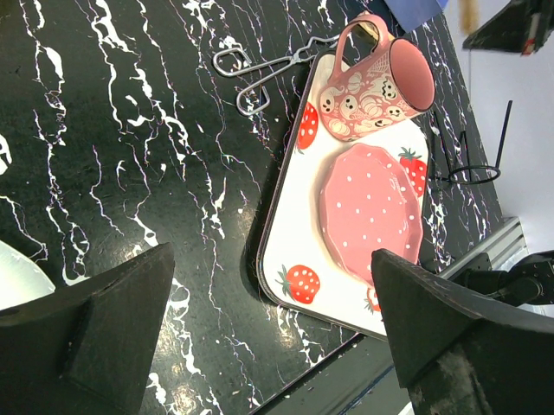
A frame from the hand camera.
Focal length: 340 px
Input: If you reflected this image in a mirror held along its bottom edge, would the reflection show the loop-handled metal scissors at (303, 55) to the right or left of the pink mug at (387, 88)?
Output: left
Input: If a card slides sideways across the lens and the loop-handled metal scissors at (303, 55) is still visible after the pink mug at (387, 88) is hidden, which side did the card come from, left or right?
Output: right
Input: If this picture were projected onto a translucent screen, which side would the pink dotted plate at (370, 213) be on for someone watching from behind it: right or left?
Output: left
